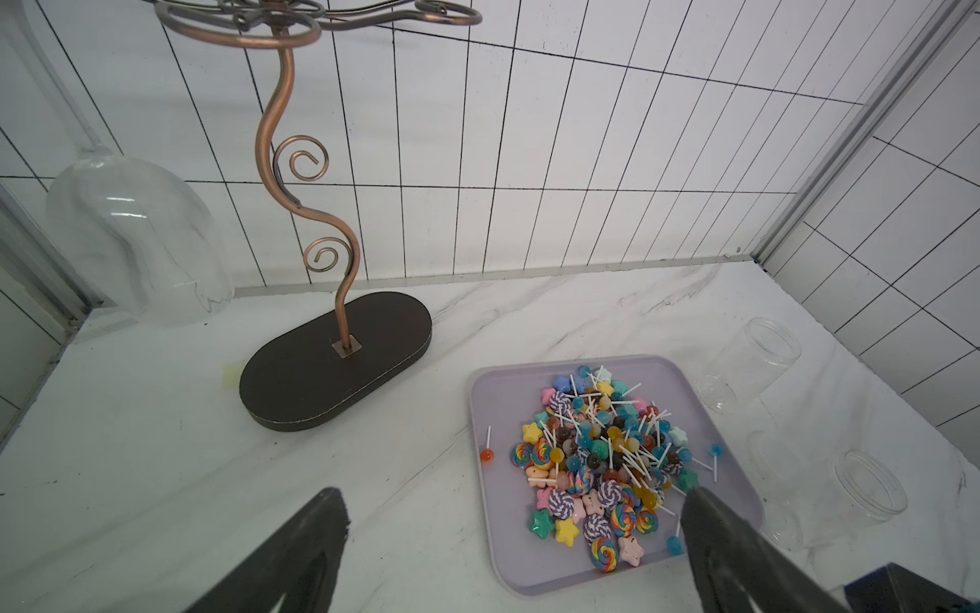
Question: Suppose you drive the end effector forward by 30 centimetres. Would you still come up short of the candies at pixel (598, 461)?
A) No
B) Yes
Answer: A

Question: Right or left: which way to slide the gripper toward the candies at pixel (598, 461)?
A) left
B) right
Answer: B

